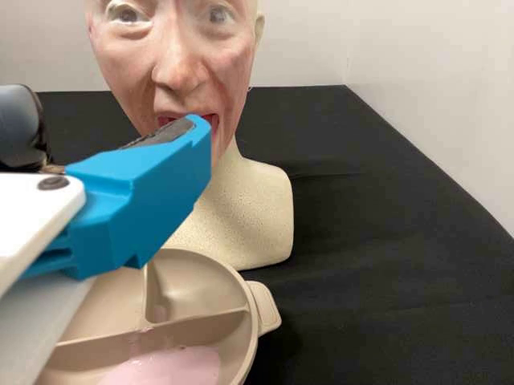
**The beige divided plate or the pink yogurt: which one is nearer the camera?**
The pink yogurt.

